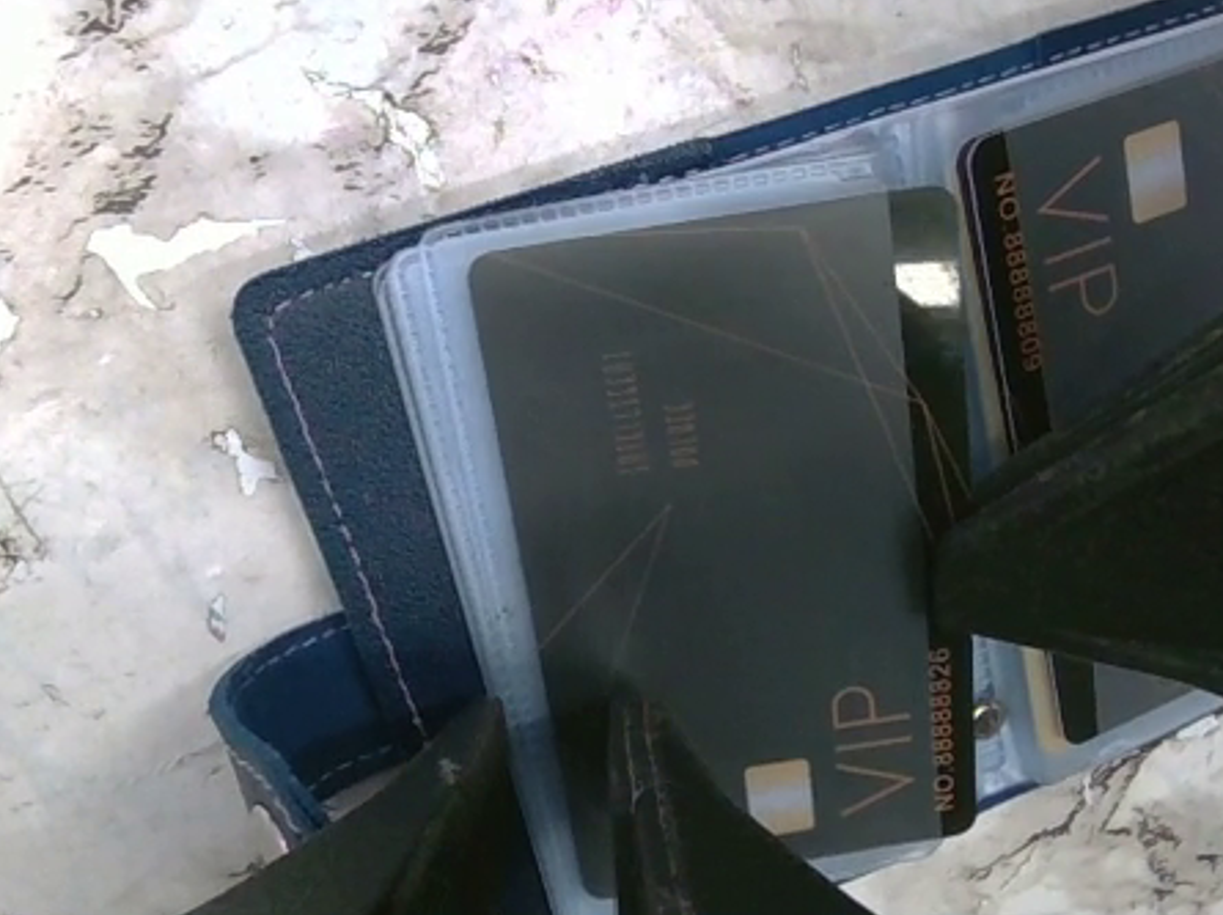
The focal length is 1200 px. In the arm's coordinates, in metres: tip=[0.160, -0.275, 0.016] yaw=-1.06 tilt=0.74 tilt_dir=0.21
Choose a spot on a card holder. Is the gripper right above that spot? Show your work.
Card holder: pixel (333, 699)
Spot straight below the gripper: (557, 723)
Error right in the picture ≈ -0.028 m
Error up in the picture ≈ 0.003 m
Picture right, in the arm's axes = (cos(yaw), sin(yaw)) = (cos(-1.06), sin(-1.06)) = (0.489, -0.872)
Picture up, in the arm's axes = (-sin(yaw), cos(yaw)) = (0.872, 0.489)
Move = error right × picture right + error up × picture up = -0.028 × (0.489, -0.872) + 0.003 × (0.872, 0.489) = (-0.011, 0.026) m
Target = tip + move = (0.160, -0.275) + (-0.011, 0.026) = (0.149, -0.249) m
Length of the move = √((-0.011)² + 0.026²) = 0.028 m
Lined up (within 0.02 m)? 0.028 ≥ 0.02, so no
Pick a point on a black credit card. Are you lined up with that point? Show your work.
Black credit card: pixel (1150, 196)
Spot straight below the gripper: (557, 723)
Error right in the picture ≈ 0.076 m
Error up in the picture ≈ 0.065 m
Picture right, in the arm's axes = (cos(yaw), sin(yaw)) = (cos(-1.06), sin(-1.06)) = (0.489, -0.872)
Picture up, in the arm's axes = (-sin(yaw), cos(yaw)) = (0.872, 0.489)
Move = error right × picture right + error up × picture up = 0.076 × (0.489, -0.872) + 0.065 × (0.872, 0.489) = (0.094, -0.034) m
Target = tip + move = (0.160, -0.275) + (0.094, -0.034) = (0.254, -0.309) m
Length of the move = √(0.094² + (-0.034)²) = 0.100 m
Lined up (within 0.02 m)? 0.100 ≥ 0.02, so no
